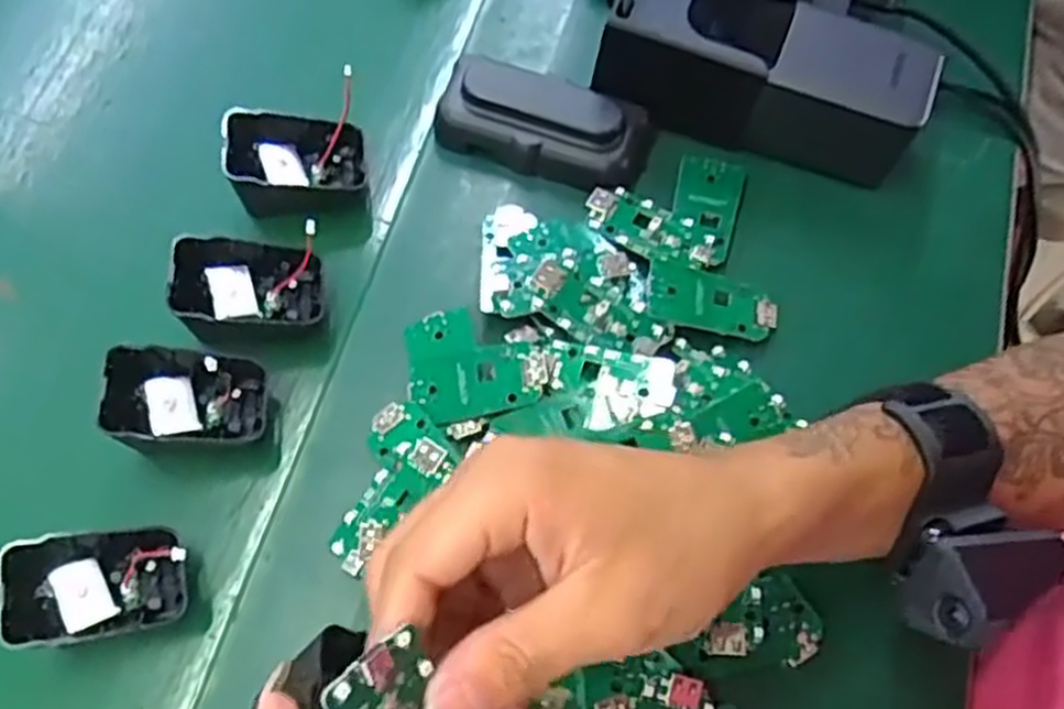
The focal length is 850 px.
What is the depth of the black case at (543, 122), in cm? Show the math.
Edges: (442, 95), (646, 157)
Real size ≈ 10.9 cm
Size in pixels = √((646 − 442)² + (157 − 95)²) = 213 px
Depth = focal length × real size ÷ size in pixels = 850 × 10.9 ÷ 213 = 43.5 cm
